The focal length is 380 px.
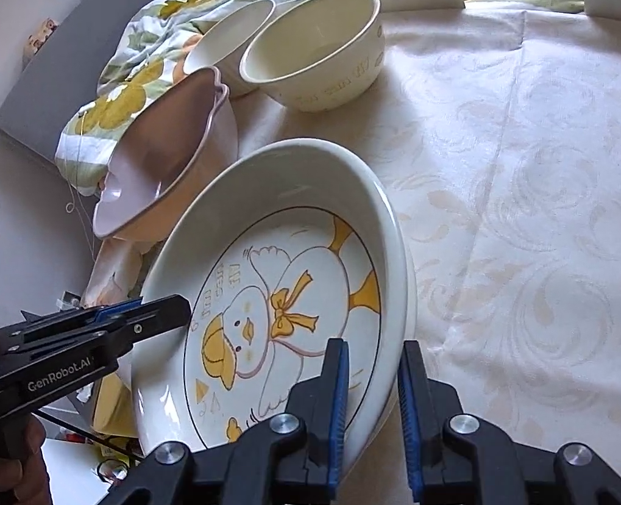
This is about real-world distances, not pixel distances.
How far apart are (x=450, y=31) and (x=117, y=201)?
323 mm

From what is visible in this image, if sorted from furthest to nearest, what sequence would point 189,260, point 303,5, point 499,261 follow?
point 303,5 → point 189,260 → point 499,261

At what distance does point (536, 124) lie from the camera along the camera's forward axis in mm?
183

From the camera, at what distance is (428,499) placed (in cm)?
6.1

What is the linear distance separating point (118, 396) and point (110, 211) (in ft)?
2.38

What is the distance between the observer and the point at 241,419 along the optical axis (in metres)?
0.17

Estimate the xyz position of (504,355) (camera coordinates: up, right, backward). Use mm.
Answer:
(-47, 87, -149)

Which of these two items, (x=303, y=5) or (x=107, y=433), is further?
(x=107, y=433)

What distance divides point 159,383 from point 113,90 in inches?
42.37

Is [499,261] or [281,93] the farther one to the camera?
[281,93]

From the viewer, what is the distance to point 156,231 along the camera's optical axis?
268mm

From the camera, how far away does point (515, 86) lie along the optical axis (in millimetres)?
200

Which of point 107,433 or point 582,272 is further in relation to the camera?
point 107,433

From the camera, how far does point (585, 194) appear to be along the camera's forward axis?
6.06 inches

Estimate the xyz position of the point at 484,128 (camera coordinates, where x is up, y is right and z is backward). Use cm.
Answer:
(7.6, 10.3, -20.0)

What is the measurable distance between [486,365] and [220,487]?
131 millimetres

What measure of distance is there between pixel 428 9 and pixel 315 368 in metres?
0.30

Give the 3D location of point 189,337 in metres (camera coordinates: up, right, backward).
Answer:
(-0.049, -0.072, -0.209)

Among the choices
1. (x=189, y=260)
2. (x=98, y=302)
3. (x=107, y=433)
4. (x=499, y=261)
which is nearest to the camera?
(x=499, y=261)

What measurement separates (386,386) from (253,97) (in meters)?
0.32

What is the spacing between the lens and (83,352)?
0.14 m

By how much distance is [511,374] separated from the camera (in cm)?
14.4

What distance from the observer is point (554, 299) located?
146mm
